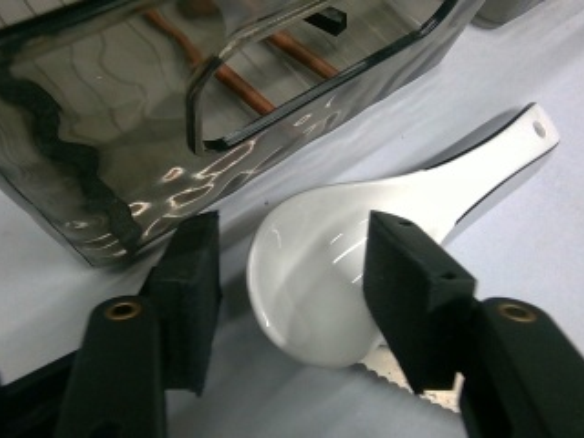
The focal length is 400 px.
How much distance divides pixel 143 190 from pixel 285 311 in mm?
40

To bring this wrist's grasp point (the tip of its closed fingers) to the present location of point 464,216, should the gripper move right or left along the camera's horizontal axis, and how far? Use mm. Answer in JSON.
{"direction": "right", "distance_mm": 56}

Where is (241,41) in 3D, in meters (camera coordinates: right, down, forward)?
(-0.008, -0.029, 0.064)

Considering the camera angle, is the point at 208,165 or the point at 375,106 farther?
the point at 375,106

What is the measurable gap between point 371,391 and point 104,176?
8.5 centimetres

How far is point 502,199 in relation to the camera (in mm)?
141

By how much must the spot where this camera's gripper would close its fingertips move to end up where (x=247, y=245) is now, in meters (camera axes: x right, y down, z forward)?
(-0.014, 0.000, 0.004)

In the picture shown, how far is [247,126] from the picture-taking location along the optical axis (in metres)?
0.092

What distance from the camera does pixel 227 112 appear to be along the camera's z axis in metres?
0.132

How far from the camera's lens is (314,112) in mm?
110

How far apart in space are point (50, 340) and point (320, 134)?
99 millimetres

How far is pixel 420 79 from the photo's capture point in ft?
0.510

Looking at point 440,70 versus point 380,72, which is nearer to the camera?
point 380,72

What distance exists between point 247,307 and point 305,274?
31 mm

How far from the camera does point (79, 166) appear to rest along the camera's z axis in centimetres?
6.6

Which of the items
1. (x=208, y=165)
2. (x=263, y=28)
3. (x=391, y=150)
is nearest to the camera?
(x=263, y=28)

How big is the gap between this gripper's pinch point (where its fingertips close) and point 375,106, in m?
0.065

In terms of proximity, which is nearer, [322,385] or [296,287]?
[296,287]

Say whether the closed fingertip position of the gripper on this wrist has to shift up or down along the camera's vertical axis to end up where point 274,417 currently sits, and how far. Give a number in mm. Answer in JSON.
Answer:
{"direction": "down", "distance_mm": 44}

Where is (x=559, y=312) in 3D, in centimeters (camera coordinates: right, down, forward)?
(8.2, 2.9, 12.8)

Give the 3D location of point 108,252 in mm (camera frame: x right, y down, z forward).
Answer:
(-48, 9, 101)

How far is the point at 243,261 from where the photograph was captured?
0.116 metres

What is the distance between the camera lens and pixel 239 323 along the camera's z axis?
0.109 meters

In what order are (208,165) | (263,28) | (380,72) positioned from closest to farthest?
(263,28)
(208,165)
(380,72)

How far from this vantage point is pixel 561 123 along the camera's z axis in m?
0.159

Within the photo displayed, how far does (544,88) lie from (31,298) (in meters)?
0.196

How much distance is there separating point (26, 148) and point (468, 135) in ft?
0.461
